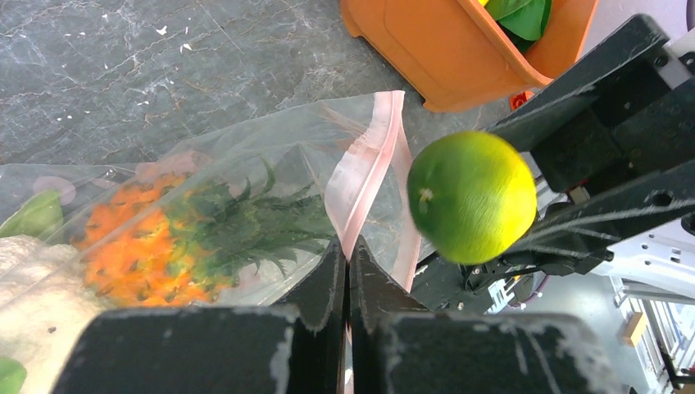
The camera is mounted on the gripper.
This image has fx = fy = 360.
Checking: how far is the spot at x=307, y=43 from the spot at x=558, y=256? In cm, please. 40 cm
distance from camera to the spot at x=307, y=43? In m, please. 0.42 m
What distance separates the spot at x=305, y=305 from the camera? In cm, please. 8 cm
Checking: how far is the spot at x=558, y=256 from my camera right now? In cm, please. 44 cm
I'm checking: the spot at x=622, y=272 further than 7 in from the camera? yes
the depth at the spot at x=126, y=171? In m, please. 0.32 m
